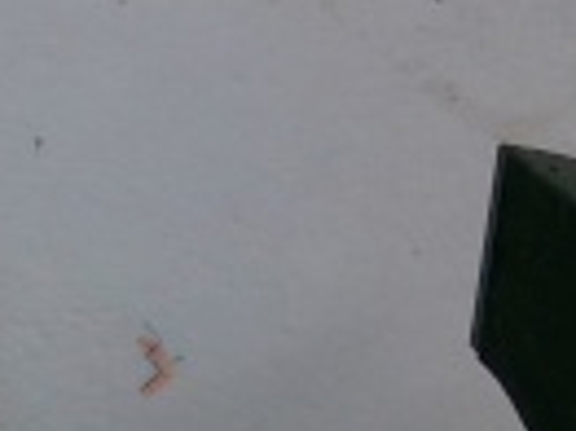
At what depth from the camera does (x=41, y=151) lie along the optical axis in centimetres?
18.6

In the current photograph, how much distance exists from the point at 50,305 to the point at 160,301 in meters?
0.020

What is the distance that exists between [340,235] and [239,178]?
0.022 m

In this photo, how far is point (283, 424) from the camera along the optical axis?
0.160 meters

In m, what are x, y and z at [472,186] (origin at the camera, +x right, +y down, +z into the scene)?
(0.035, -0.006, 0.202)

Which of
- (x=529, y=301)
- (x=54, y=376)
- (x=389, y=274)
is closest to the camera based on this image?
(x=529, y=301)

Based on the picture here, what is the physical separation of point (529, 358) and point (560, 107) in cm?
13.0

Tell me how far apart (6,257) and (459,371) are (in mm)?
81

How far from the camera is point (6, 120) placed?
190 mm

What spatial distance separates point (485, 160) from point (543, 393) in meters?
0.112

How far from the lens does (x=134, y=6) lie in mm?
219

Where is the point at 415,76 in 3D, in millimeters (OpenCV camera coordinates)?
(27, -31, 220)

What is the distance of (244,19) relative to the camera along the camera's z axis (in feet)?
0.728

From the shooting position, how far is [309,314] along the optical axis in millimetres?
175

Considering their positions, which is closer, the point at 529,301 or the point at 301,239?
the point at 529,301

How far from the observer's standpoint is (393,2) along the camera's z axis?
235mm

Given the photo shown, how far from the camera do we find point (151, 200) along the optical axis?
0.184 meters

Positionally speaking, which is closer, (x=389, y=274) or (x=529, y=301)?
(x=529, y=301)

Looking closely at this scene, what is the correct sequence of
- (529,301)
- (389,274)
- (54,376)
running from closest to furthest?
(529,301) < (54,376) < (389,274)

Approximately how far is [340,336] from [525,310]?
0.073 metres

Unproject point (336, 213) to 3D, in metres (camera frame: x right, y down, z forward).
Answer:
(0.008, -0.001, 0.190)

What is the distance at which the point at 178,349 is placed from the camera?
0.165 metres
